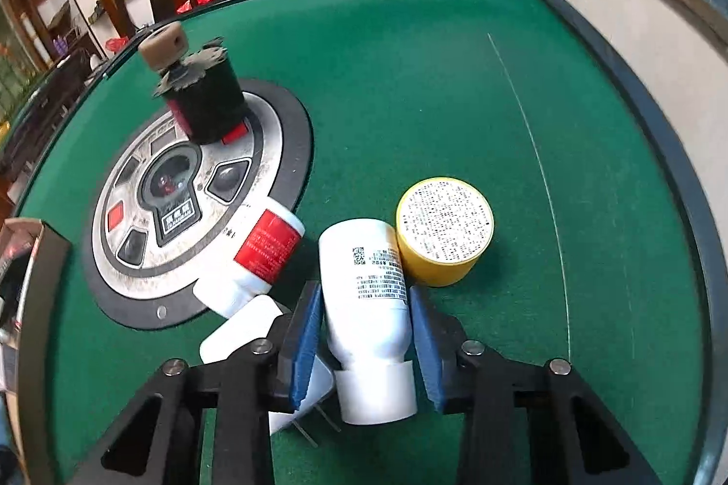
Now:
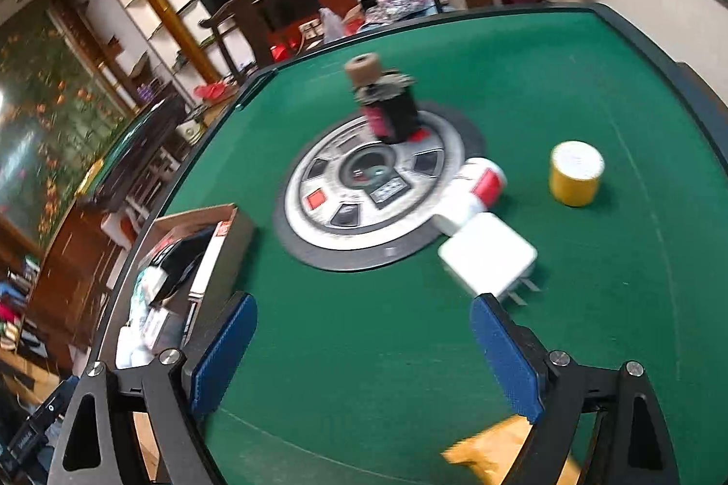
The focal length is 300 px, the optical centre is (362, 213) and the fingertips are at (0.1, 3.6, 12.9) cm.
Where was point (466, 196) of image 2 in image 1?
[230, 266]
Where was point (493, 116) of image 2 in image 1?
[350, 104]
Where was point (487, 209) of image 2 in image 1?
[265, 288]
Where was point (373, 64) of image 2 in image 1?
[169, 39]
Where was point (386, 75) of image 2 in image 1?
[201, 50]
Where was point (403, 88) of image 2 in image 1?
[205, 70]
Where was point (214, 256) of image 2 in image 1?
[25, 287]
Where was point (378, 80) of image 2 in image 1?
[184, 58]
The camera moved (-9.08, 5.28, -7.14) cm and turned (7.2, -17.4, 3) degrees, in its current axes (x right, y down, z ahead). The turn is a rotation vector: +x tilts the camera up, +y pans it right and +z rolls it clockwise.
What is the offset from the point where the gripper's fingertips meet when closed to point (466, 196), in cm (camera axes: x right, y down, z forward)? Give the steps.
Match in image 1: (230, 266)
Lens distortion: too large to triangulate
Depth by eye ≈ 19.8 cm
Right of the camera ≈ 7.1 cm
Down from the camera ≈ -1.2 cm
Offset = (right, down, depth) − fingertips = (7.1, -1.2, 19.8) − (0.1, 3.6, 12.9) = (7.0, -4.8, 6.9) cm
Between the fingers? no
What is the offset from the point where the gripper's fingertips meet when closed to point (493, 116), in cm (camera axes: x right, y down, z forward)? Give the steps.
Match in image 1: (350, 104)
Lens distortion: too large to triangulate
Depth by eye ≈ 28.1 cm
Right of the camera ≈ 13.6 cm
Down from the camera ≈ -10.3 cm
Offset = (right, down, depth) − fingertips = (13.6, -10.3, 28.1) − (0.1, 3.6, 12.9) = (13.5, -13.9, 15.2) cm
Between the fingers? no
